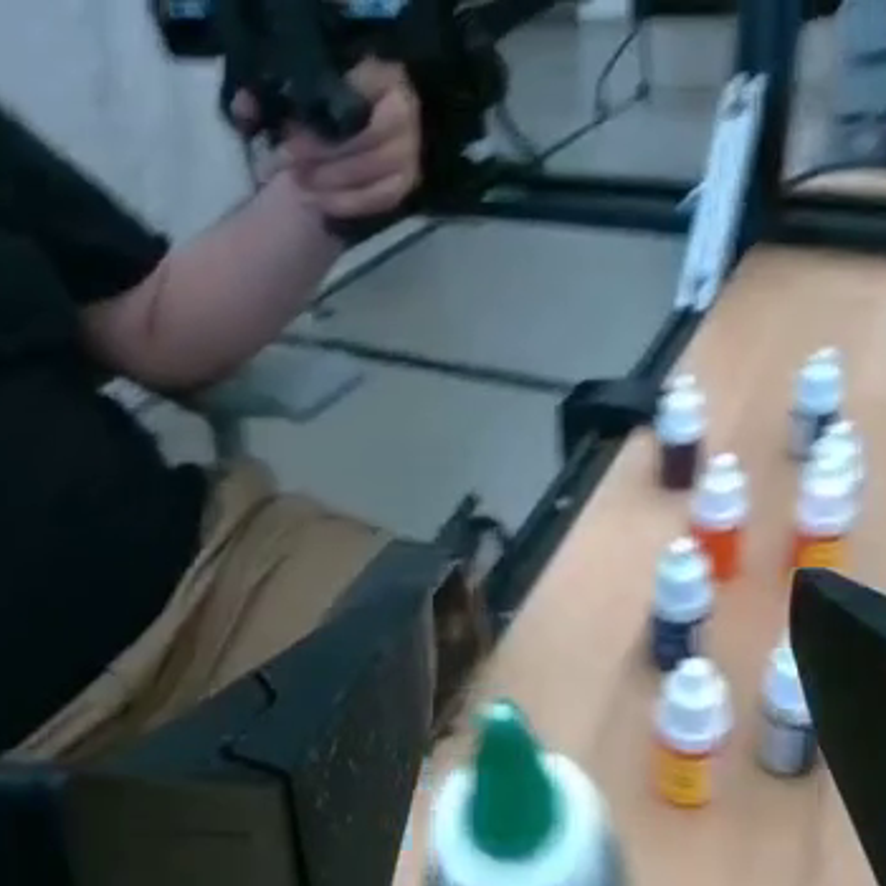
wrist-cam fingertip alignment to the bottle at column 525, row 856: 1.3cm left; 4.3cm down
wrist-cam fingertip alignment to the white cap at column 694, row 699: 3.0cm right; 7.9cm down
the white cap at column 694, row 699 distance along gripper axis: 8.3cm
the bottle at column 525, row 856 camera range: 12.2cm
